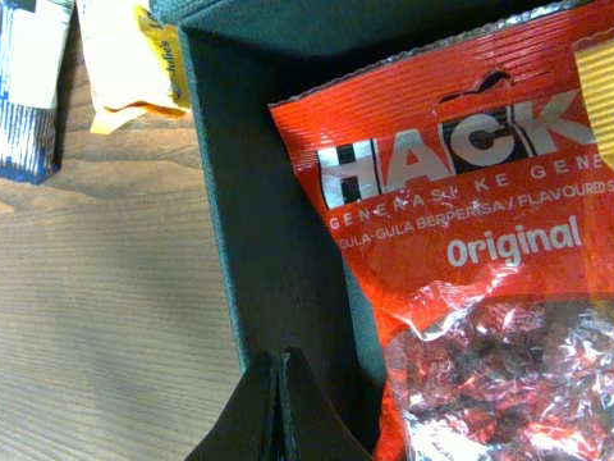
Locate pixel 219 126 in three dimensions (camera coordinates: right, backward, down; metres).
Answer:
(-0.022, -0.100, -0.025)

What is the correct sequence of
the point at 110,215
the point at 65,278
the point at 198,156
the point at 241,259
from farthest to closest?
the point at 65,278
the point at 110,215
the point at 198,156
the point at 241,259

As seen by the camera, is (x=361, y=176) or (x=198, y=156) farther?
(x=198, y=156)

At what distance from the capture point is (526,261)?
0.108 m

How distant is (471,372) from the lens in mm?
116

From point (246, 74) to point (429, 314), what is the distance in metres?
0.082

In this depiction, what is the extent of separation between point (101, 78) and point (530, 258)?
16.9 centimetres

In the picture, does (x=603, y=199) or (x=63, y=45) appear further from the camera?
(x=63, y=45)

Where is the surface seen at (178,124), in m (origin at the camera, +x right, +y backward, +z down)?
(-0.059, -0.186, -0.048)

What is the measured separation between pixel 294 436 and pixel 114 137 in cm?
18.7

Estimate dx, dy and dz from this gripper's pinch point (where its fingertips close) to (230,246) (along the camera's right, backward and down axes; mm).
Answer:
(-11, -5, -31)

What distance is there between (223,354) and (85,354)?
10.4 cm

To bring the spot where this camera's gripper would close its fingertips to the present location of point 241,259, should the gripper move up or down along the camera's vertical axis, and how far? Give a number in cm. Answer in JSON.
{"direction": "up", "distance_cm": 2.7}

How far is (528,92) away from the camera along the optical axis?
4.27 inches

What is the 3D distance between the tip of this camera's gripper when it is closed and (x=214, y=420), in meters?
0.139

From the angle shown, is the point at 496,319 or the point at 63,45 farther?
the point at 63,45

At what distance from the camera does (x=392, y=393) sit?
124mm

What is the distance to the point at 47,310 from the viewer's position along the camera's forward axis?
0.815 feet

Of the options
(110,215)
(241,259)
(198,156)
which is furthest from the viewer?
(110,215)

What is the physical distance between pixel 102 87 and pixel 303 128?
0.341 ft

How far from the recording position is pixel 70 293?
0.237 meters

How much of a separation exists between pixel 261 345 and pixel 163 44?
121mm

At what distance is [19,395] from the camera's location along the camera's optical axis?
28.0cm

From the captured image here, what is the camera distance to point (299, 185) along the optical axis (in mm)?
134

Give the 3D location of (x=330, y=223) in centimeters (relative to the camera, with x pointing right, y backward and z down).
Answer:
(0.7, -12.1, -0.2)

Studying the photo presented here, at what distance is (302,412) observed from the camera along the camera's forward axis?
0.067 metres

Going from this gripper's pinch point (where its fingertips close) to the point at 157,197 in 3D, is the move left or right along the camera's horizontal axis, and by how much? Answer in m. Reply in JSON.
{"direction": "left", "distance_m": 0.066}
